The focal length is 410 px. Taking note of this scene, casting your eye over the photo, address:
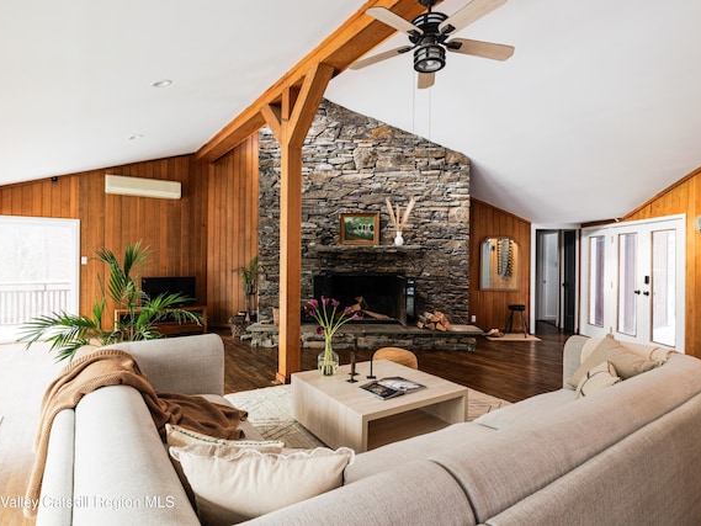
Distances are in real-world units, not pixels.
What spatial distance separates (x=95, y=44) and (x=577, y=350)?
3650 mm

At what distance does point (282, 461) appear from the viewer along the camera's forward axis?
102cm

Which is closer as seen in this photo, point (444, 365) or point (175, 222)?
point (444, 365)

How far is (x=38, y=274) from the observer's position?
20.3 ft

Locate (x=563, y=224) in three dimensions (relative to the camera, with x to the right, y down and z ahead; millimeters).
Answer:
(3638, -654, 7133)

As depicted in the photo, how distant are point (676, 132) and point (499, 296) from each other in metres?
3.62

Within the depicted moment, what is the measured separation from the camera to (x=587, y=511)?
109 centimetres

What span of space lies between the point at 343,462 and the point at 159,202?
6715mm

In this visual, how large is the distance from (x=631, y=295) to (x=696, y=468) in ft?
17.5

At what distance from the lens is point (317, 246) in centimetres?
584

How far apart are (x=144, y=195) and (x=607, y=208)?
7065 millimetres

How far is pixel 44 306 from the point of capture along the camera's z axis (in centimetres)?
665

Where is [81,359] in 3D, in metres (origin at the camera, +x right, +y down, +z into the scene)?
(-1.31, 0.47, 1.95)

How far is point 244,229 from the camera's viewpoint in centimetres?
722

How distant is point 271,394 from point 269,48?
2964 mm

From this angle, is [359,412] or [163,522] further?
[359,412]

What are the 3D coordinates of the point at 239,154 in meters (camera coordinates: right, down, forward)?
(-1.97, -1.92, 7.21)

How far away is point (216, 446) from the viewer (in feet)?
3.56

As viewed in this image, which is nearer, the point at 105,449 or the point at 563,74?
the point at 105,449

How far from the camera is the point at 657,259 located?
563 centimetres

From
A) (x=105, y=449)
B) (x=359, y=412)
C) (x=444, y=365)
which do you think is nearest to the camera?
(x=105, y=449)

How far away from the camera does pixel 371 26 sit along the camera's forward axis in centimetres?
291

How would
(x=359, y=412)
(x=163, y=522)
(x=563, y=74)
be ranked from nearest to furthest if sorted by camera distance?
(x=163, y=522)
(x=359, y=412)
(x=563, y=74)
